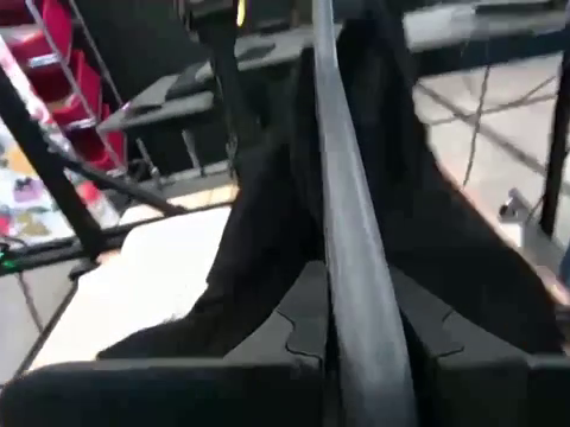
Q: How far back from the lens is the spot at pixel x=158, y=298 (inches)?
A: 24 in.
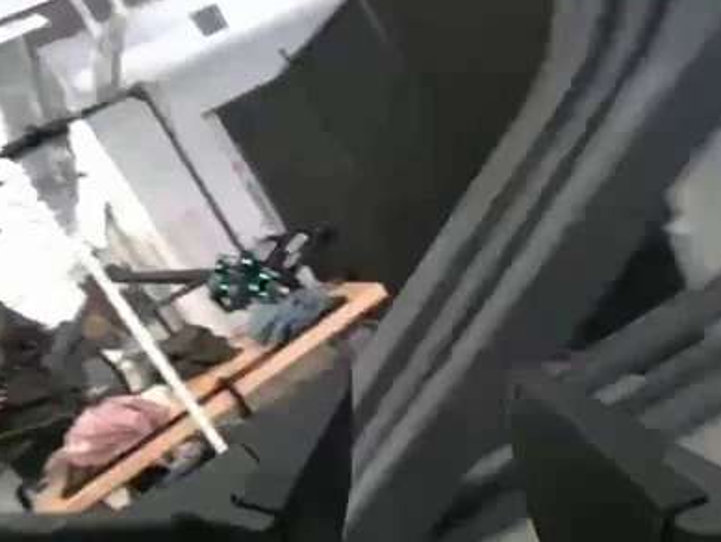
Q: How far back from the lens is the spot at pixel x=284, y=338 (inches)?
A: 77 in.
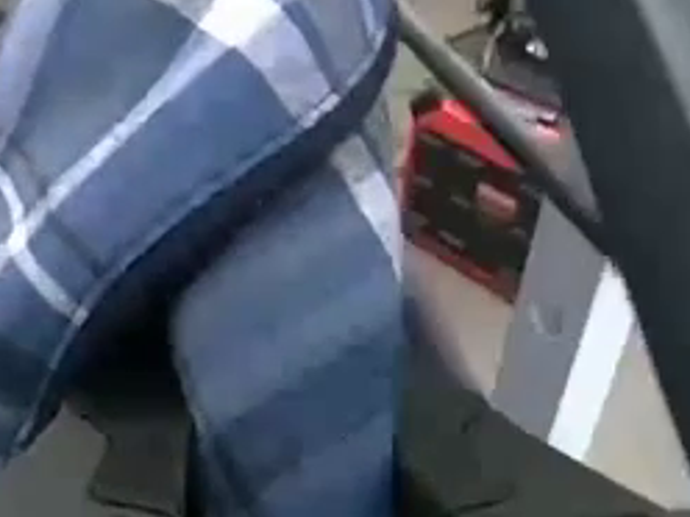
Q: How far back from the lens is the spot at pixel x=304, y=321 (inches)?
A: 3 in.
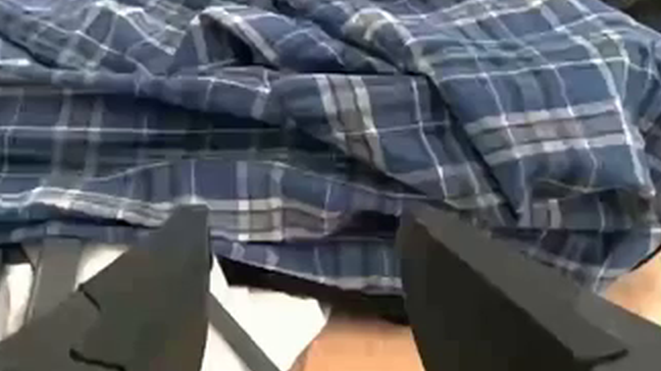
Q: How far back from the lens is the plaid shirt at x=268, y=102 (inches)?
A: 15 in.
